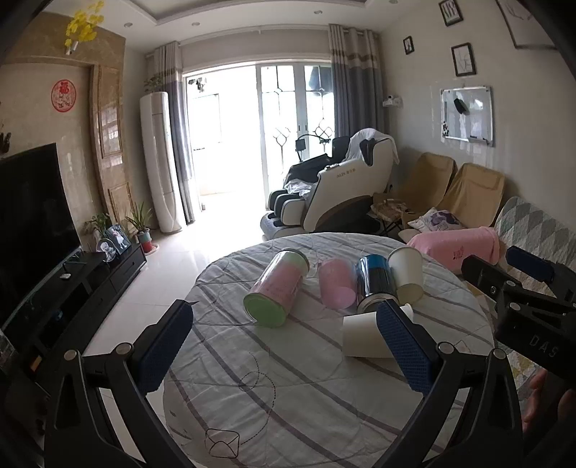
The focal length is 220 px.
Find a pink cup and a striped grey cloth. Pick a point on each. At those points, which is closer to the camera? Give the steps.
Pink cup: pixel (337, 273), depth ≈ 34.1 cm
Striped grey cloth: pixel (251, 395), depth ≈ 20.8 cm
Comparison: 20.8 < 34.1
Closer to the camera: striped grey cloth
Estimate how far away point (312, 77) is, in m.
2.363
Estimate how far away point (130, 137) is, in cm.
188.3
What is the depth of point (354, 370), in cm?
23.2
